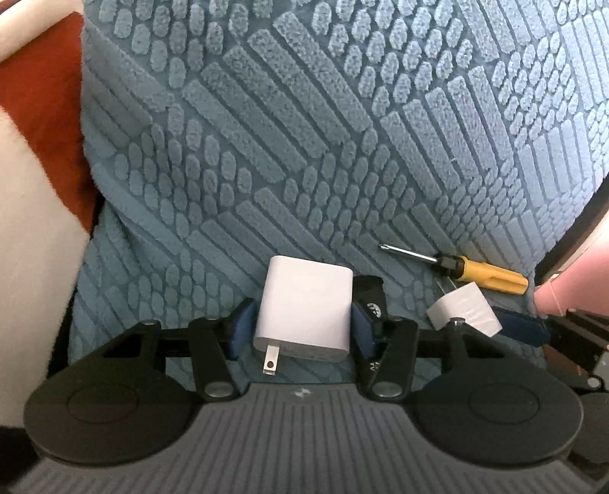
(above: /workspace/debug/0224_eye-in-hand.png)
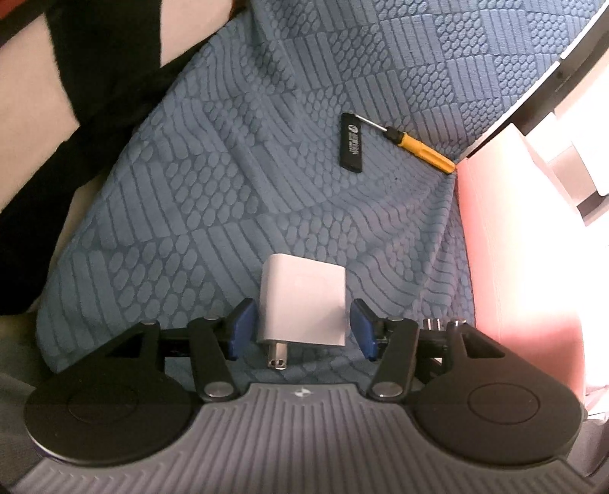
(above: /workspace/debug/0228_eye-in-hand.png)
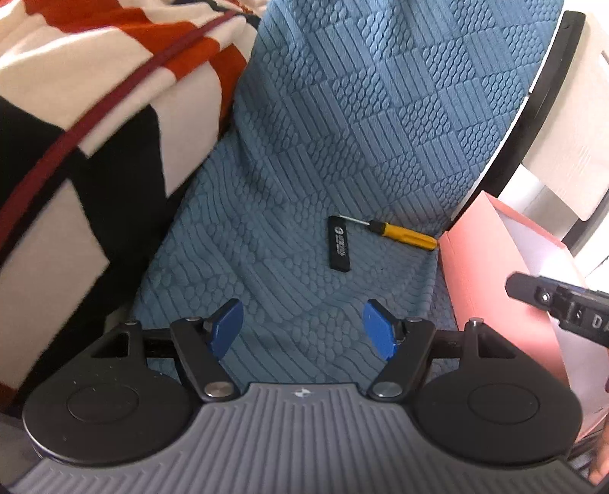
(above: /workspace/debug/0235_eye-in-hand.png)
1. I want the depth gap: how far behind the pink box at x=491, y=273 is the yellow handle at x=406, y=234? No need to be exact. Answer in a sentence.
Depth difference is 4 in.
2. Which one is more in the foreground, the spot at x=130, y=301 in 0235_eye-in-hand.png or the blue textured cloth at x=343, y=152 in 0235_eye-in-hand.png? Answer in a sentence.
It's the spot at x=130, y=301 in 0235_eye-in-hand.png.
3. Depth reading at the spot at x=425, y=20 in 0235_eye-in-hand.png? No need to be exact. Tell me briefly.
Close to 9 in.
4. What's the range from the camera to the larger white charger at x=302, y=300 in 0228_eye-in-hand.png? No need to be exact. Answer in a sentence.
The depth is 6 in.
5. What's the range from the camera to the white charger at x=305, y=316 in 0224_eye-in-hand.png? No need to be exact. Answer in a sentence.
The white charger at x=305, y=316 in 0224_eye-in-hand.png sits about 5 in away.
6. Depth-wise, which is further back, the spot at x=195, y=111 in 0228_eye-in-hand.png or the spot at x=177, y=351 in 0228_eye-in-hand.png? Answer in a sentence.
The spot at x=195, y=111 in 0228_eye-in-hand.png is further away.
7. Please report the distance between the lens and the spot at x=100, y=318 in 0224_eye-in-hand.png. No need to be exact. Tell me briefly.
4 in.
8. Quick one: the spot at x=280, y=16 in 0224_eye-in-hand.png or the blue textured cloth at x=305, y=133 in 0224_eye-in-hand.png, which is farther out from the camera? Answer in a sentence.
That would be the blue textured cloth at x=305, y=133 in 0224_eye-in-hand.png.
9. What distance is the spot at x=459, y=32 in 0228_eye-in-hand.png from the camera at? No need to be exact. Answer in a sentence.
Its depth is about 9 in.
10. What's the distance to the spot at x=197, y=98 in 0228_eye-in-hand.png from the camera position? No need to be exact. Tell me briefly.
8 in, roughly.
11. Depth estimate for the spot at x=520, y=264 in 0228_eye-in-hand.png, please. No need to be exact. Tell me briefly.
Depth: 9 in.
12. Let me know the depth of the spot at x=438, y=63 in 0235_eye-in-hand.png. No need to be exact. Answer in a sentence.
The depth is 10 in.
